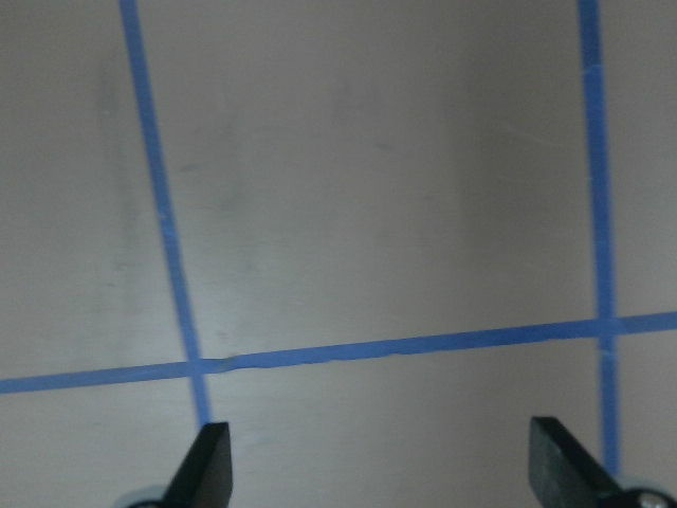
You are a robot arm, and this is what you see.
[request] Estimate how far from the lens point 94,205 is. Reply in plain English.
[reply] Point 94,205 lies at roughly 0.294 m from the camera.
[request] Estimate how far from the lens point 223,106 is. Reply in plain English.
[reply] Point 223,106 lies at roughly 0.275 m from the camera.
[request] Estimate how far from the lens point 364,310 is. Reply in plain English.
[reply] Point 364,310 lies at roughly 0.285 m from the camera.
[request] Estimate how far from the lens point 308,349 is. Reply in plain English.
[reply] Point 308,349 lies at roughly 0.293 m from the camera.
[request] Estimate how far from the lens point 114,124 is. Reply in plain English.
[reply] Point 114,124 lies at roughly 0.284 m from the camera.
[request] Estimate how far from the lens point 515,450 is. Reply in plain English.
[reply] Point 515,450 lies at roughly 0.288 m from the camera.
